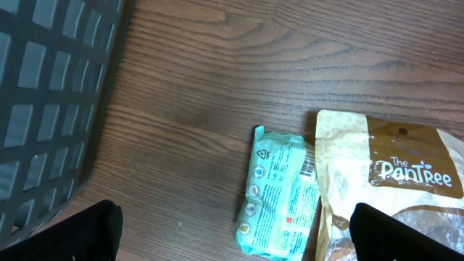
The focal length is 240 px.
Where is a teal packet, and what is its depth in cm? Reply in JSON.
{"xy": [278, 212], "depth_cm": 22.6}
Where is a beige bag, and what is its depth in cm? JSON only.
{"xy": [390, 163], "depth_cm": 19.8}
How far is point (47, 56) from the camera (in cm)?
14.1
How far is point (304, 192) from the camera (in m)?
0.227
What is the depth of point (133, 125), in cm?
25.8
